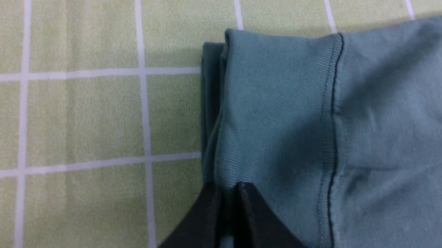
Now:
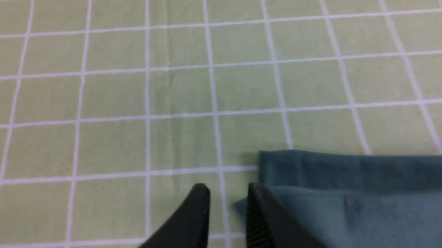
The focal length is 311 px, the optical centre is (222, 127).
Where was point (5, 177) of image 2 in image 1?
out of view
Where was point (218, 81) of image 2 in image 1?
out of view
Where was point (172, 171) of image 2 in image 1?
[65, 75]
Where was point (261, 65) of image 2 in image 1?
out of view
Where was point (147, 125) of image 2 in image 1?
[28, 8]
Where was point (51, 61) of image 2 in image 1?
out of view
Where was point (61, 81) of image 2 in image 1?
out of view
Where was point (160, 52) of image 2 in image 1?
out of view
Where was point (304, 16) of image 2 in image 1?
out of view
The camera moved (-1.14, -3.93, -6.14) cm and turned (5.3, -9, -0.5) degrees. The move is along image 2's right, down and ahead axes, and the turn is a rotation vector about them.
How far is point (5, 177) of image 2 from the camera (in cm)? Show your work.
In image 1: out of view, so can't triangulate
Estimated depth ≈ 20.7 cm
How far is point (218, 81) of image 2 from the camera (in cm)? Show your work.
In image 1: out of view, so can't triangulate
Estimated depth ≈ 23.1 cm
